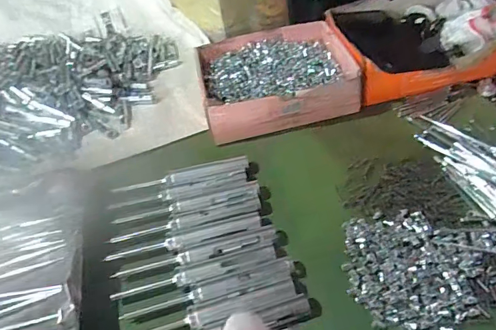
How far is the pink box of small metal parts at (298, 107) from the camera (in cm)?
51.3
